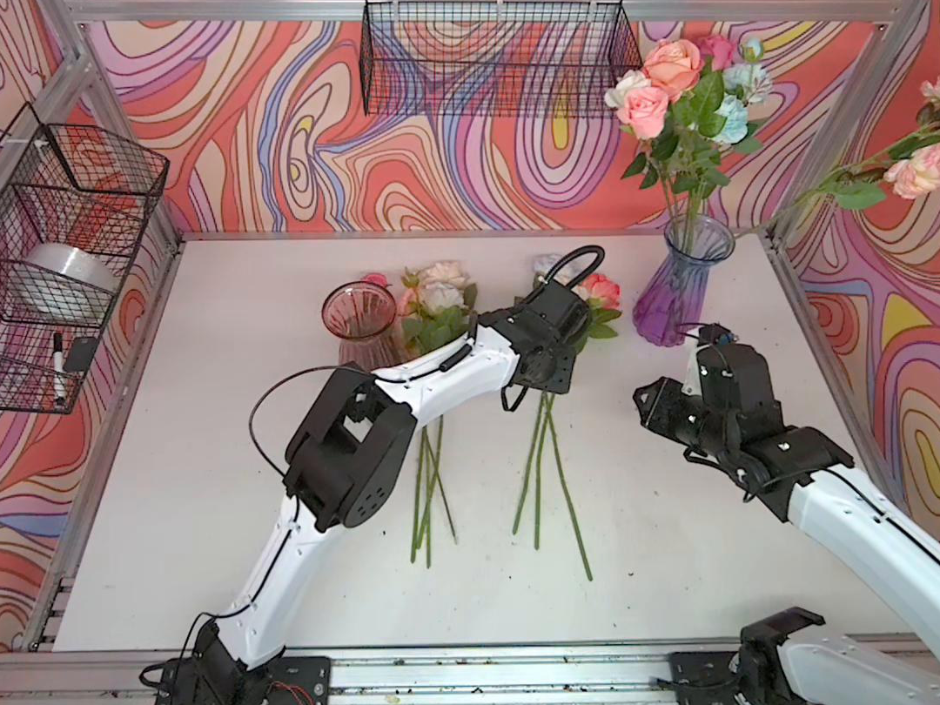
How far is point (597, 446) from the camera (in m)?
0.955
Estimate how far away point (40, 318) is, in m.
0.760
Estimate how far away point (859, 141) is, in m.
1.059
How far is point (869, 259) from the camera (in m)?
1.031
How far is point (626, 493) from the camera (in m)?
0.913
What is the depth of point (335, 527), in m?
0.581
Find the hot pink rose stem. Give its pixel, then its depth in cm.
(720, 52), 88.1 cm
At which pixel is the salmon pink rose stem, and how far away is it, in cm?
(673, 66), 77.9 cm
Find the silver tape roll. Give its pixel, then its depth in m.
(57, 266), 0.751 m
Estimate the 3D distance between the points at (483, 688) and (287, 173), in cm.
87.4
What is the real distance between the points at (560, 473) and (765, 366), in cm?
38.3
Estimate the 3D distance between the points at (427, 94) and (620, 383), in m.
0.564
